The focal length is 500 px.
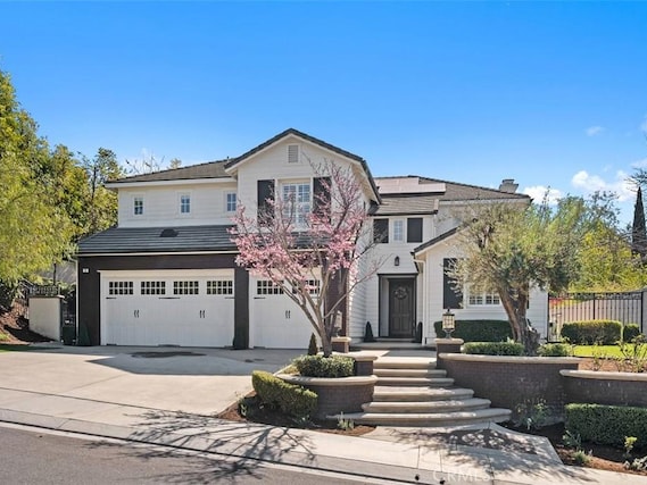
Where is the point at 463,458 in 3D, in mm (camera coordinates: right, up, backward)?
(2059, -3178, -7324)

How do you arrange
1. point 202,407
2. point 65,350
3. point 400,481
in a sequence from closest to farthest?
point 400,481 < point 202,407 < point 65,350

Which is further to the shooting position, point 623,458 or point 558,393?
point 558,393

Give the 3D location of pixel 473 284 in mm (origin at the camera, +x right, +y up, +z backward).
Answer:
(3636, -1017, -12049)

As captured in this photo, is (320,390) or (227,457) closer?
(227,457)

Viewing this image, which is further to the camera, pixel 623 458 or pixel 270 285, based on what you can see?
pixel 270 285

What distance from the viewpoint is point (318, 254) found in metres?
10.3

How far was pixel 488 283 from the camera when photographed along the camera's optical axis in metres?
11.2

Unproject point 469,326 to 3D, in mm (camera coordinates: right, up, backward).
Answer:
(4680, -2702, -15994)

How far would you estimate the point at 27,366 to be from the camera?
1250 centimetres

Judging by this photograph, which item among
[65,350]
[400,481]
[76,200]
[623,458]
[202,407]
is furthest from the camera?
[76,200]

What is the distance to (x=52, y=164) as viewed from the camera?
28564 mm

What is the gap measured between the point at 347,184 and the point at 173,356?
25.6 ft

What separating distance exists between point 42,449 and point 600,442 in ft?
28.6

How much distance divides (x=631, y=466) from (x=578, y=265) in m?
4.02

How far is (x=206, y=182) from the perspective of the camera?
19.2 meters

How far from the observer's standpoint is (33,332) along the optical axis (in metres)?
20.6

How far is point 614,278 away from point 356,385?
2314 cm

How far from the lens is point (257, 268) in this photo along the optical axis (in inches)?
428

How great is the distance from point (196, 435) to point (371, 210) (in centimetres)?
1414

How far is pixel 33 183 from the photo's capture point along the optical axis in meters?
18.1

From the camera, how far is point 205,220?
19.3 metres

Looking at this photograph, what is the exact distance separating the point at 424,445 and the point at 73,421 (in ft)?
18.6
